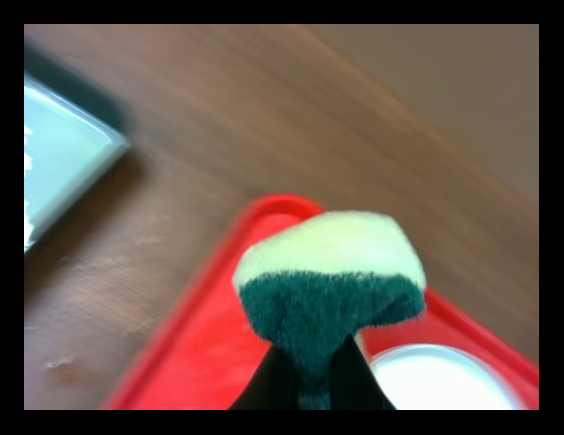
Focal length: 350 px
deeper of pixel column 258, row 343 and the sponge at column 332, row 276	Pixel column 258, row 343
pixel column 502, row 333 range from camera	14in
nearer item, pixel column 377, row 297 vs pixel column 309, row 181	Pixel column 377, row 297
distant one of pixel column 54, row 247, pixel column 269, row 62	Pixel column 269, row 62
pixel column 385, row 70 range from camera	16in
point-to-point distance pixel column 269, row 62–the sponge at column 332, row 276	14in
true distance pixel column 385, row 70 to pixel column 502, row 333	13in
